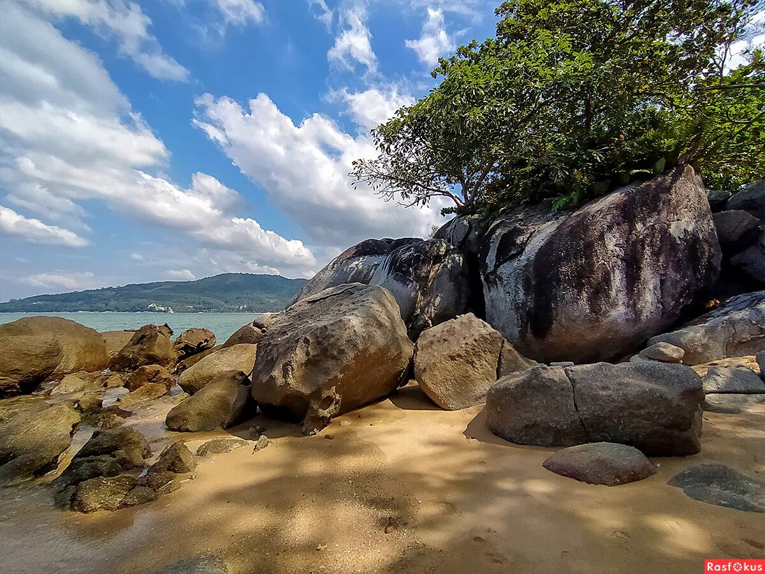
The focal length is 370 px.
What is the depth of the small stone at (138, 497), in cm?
342.2
